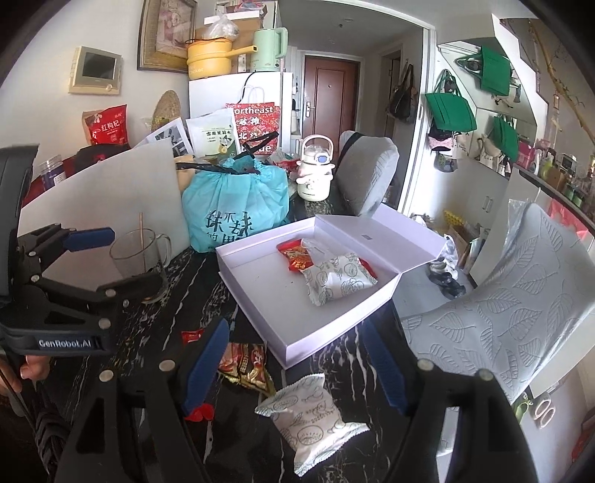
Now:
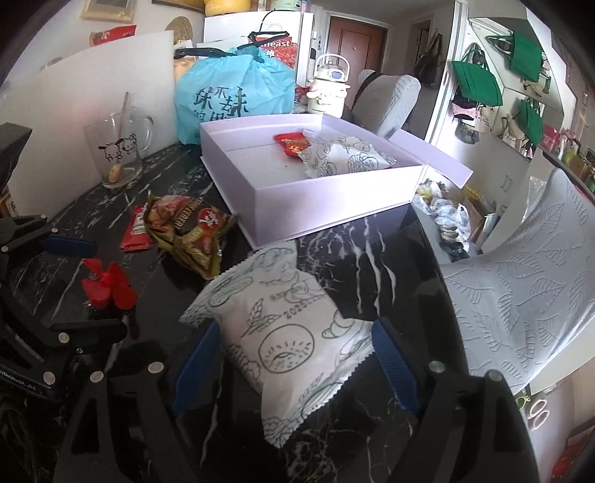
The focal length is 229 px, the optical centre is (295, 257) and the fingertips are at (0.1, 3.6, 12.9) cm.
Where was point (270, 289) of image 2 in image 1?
[307, 405]
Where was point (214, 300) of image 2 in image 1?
[276, 407]
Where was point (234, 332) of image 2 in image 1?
[286, 423]
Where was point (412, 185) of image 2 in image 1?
[391, 290]
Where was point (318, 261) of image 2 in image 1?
[326, 370]
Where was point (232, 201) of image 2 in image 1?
[261, 332]
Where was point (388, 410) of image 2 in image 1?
[373, 450]
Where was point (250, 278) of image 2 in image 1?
[296, 397]
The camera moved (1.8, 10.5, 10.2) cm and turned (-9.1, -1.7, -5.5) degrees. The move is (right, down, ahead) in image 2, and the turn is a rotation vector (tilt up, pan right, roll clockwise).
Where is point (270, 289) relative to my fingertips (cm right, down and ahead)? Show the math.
In image 1: (307, 405)
Lens distortion: too large to triangulate
Depth by eye ≈ 11.8 cm
Right of the camera = (x - centre x) · depth / focal length = (270 - 295) · 11.8 / 229 = -1.3 cm
Down from the camera = (y - centre y) · depth / focal length = (289 - 257) · 11.8 / 229 = 1.6 cm
From the fingertips = (right, down, depth) - fingertips = (-1.3, 1.6, 11.8) - (0.1, 3.6, 12.9) = (-1.4, -2.0, -1.1) cm
Is that point where the fingertips would close? no
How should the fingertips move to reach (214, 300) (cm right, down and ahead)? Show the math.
In image 1: (276, 407)
Lens distortion: too large to triangulate
Depth by eye ≈ 12.6 cm
Right of the camera ≈ -4.7 cm
Down from the camera ≈ 2.5 cm
From the fingertips = (right, down, depth) - fingertips = (-4.7, 2.5, 12.6) - (0.1, 3.6, 12.9) = (-4.8, -1.1, -0.3) cm
Is that point where the fingertips would close? maybe
